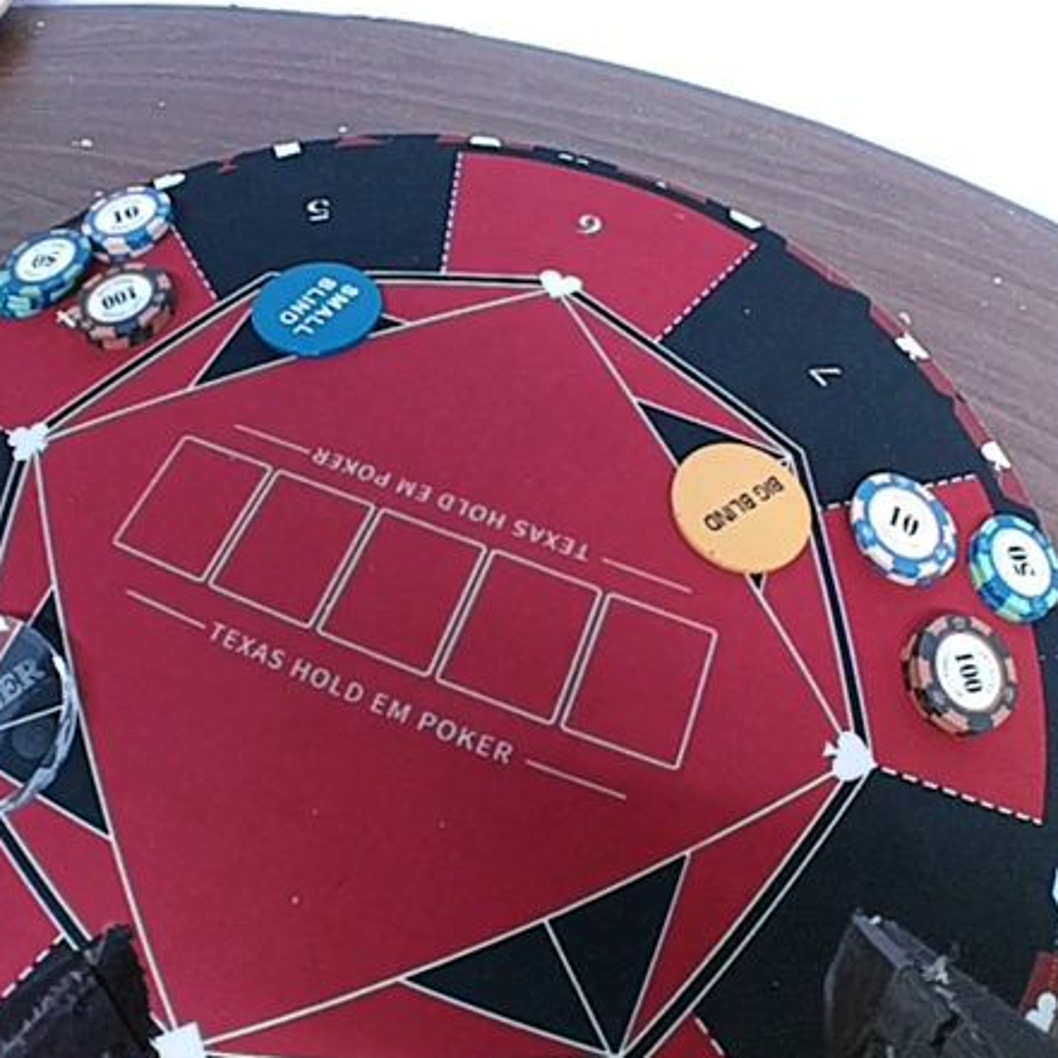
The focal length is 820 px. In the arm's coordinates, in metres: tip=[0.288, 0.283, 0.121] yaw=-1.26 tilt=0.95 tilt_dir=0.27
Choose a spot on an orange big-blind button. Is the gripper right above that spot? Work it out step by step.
Orange big-blind button: pixel (737, 509)
Spot straight below the gripper: (474, 990)
Offset right in the image ≈ 0.085 m
Offset up in the image ≈ 0.142 m
Image right, in the arm's axes = (cos(yaw), sin(yaw)) = (cos(-1.26), sin(-1.26)) = (0.306, -0.952)
Image up, in the arm's axes = (-sin(yaw), cos(yaw)) = (0.952, 0.306)
Move = offset right * image right + offset up * image up = 0.085 * (0.306, -0.952) + 0.142 * (0.952, 0.306) = (0.161, -0.037) m
Goal = tip + move = (0.288, 0.283) + (0.161, -0.037) = (0.449, 0.246) m
Distance to move = sqrt(0.161^2 + (-0.037)^2) = 0.165 m
Lined up (within 0.02 m)? 0.165 >= 0.02, so no
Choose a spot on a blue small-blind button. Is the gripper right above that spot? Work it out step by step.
Blue small-blind button: pixel (317, 308)
Spot straight below the gripper: (474, 990)
Offset right in the image ≈ -0.058 m
Offset up in the image ≈ 0.225 m
Image right, in the arm's axes = (cos(yaw), sin(yaw)) = (cos(-1.26), sin(-1.26)) = (0.306, -0.952)
Image up, in the arm's axes = (-sin(yaw), cos(yaw)) = (0.952, 0.306)
Move = offset right * image right + offset up * image up = -0.058 * (0.306, -0.952) + 0.225 * (0.952, 0.306) = (0.196, 0.124) m
Goal = tip + move = (0.288, 0.283) + (0.196, 0.124) = (0.484, 0.407) m
Distance to move = sqrt(0.196^2 + 0.124^2) = 0.232 m
Lined up (within 0.02 m)? 0.232 >= 0.02, so no
